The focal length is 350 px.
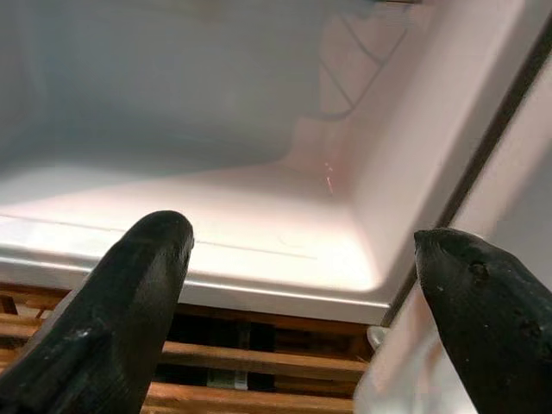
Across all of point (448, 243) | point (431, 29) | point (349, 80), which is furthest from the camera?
point (349, 80)

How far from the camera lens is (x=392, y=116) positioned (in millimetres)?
264

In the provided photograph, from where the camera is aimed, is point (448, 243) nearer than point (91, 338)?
No

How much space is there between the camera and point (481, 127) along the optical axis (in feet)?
0.572

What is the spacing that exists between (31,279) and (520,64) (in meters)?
0.312

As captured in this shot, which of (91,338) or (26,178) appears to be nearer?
(91,338)

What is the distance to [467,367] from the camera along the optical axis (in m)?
0.076

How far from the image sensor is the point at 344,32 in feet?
1.079

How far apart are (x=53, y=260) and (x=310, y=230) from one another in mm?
187

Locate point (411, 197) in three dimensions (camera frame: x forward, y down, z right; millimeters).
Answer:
(217, -4, 84)

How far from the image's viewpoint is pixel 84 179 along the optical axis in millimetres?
297

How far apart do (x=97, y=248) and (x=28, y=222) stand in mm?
56

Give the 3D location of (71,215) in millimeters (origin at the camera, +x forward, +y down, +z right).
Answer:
(257, 9, -152)

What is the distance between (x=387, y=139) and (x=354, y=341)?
6.07 inches

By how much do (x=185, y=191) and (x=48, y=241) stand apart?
0.362 feet

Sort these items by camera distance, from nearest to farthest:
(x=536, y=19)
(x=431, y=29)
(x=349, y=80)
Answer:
1. (x=536, y=19)
2. (x=431, y=29)
3. (x=349, y=80)

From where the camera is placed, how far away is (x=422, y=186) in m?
0.207

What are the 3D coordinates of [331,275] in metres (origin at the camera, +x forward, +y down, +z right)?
(0.250, 0.052, 0.040)

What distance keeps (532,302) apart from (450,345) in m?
0.026

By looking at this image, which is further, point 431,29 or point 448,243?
point 431,29

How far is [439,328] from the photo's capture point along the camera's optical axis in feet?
0.289

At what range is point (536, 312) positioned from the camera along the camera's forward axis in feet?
0.201

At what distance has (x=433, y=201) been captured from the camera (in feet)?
0.661
